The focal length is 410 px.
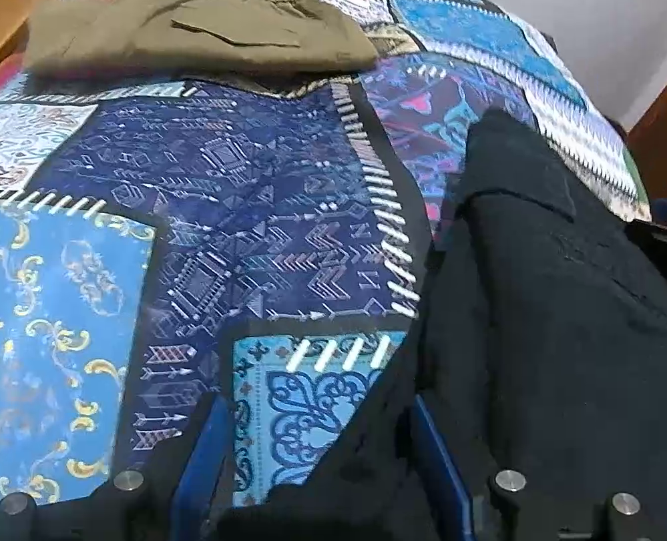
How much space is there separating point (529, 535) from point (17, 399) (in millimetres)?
182

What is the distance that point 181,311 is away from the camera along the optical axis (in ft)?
0.58

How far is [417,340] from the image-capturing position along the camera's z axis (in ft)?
0.47

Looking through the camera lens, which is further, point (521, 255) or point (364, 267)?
point (364, 267)

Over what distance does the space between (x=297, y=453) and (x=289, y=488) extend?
0.01 metres

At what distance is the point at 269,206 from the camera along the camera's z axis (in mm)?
207

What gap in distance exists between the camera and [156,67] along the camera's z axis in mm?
291

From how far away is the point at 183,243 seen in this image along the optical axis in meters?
0.20

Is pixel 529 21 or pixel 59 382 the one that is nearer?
pixel 59 382

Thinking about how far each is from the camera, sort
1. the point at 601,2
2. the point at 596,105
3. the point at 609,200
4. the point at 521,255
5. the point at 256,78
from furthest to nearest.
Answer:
1. the point at 596,105
2. the point at 601,2
3. the point at 609,200
4. the point at 256,78
5. the point at 521,255

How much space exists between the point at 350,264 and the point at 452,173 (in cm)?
9.2

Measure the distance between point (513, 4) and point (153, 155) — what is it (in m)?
1.81

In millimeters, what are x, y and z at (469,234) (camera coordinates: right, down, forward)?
(58, -16, 168)

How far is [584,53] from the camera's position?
155.2 cm

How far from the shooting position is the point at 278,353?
0.495ft

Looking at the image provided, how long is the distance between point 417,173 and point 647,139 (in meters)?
2.36

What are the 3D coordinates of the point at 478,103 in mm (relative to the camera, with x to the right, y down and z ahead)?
(133, -155, 338)

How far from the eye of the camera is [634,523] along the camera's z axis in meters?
0.05

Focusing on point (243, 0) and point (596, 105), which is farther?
point (596, 105)

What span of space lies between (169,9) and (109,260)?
0.26 m

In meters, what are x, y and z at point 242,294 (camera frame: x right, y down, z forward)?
(-0.038, 0.010, 0.171)

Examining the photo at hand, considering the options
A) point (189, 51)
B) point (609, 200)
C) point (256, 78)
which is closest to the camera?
point (189, 51)

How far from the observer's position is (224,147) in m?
0.26
